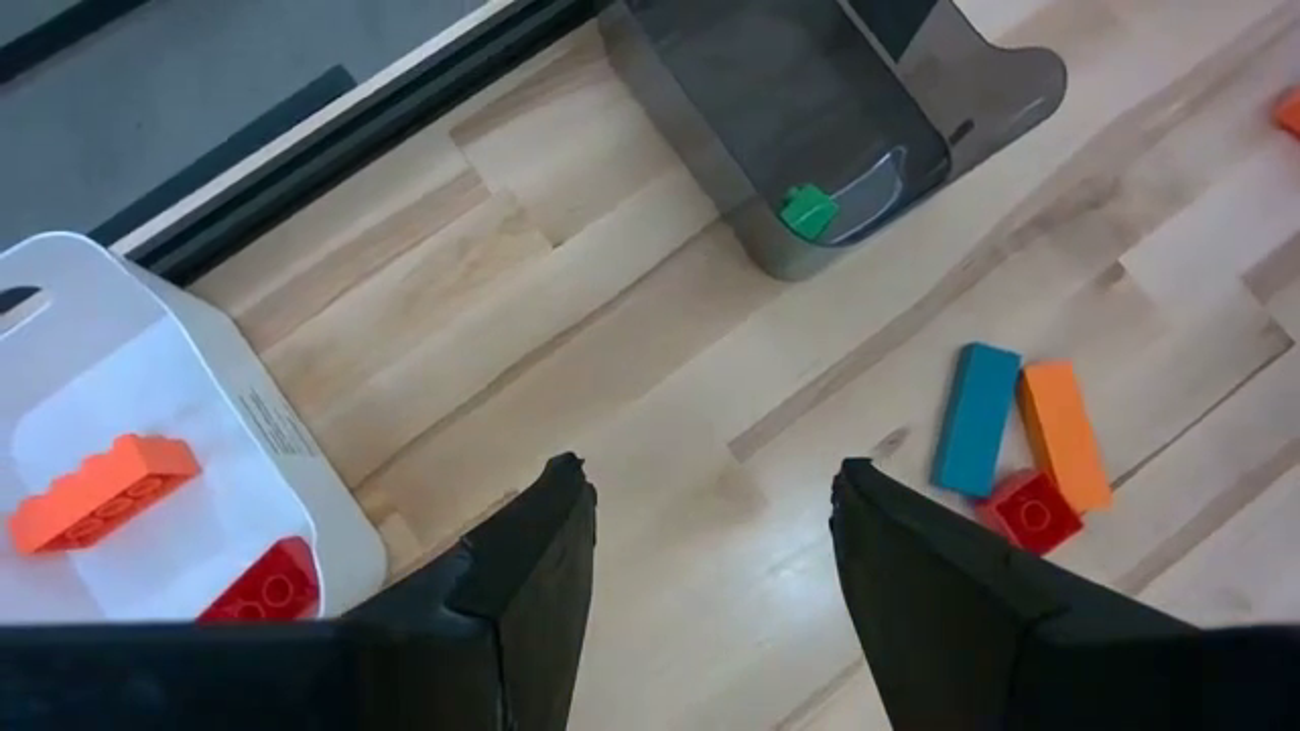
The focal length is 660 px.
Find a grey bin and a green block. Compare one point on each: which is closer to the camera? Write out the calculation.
Grey bin: pixel (791, 102), depth ≈ 35.2 cm
Green block: pixel (807, 208), depth ≈ 30.5 cm
Compare the depths: 30.5 < 35.2
Closer: green block
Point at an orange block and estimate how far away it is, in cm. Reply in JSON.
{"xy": [102, 494], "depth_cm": 28.4}
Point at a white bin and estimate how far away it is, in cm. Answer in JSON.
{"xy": [122, 407], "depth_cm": 32.4}
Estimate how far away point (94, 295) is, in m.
0.288
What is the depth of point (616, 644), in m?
0.312
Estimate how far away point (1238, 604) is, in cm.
31.4
